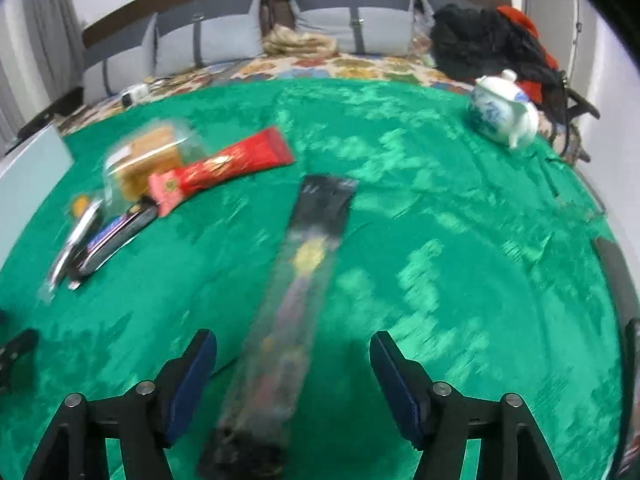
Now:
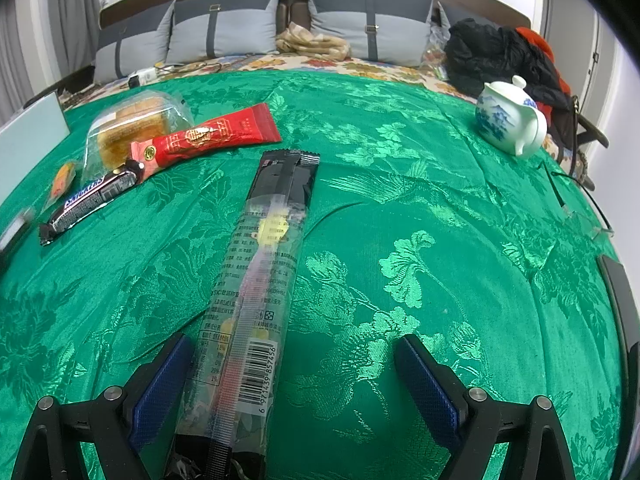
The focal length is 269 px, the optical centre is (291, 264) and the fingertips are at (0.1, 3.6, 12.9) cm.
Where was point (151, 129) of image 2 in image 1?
[168, 161]
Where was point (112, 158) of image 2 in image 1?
[131, 192]
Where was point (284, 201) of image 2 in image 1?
[322, 228]
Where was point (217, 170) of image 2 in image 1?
[240, 198]
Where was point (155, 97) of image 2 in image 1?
[165, 128]
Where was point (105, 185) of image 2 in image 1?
[129, 221]
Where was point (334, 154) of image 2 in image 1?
[344, 172]
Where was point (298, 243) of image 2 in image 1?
[329, 264]
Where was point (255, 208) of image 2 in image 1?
[294, 237]
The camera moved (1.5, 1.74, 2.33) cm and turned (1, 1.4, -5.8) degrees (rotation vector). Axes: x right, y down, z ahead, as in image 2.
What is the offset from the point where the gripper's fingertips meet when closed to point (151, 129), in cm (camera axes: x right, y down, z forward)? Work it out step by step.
Match in image 1: (168, 161)
Lens distortion: too large to triangulate
Depth by eye ≈ 19.6 cm
Right of the camera ≈ -12.6 cm
Down from the camera ≈ -12.1 cm
Offset = (right, down, depth) − fingertips = (-12.6, -12.1, 19.6) − (0.1, 3.6, 12.9) = (-12.7, -15.7, 6.7) cm
Between the fingers? no
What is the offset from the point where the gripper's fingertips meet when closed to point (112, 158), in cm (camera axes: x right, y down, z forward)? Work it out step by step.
Match in image 1: (131, 192)
Lens distortion: too large to triangulate
Depth by eye ≈ 19.6 cm
Right of the camera ≈ -16.7 cm
Down from the camera ≈ -9.8 cm
Offset = (right, down, depth) − fingertips = (-16.7, -9.8, 19.6) − (0.1, 3.6, 12.9) = (-16.8, -13.4, 6.7) cm
Between the fingers? no
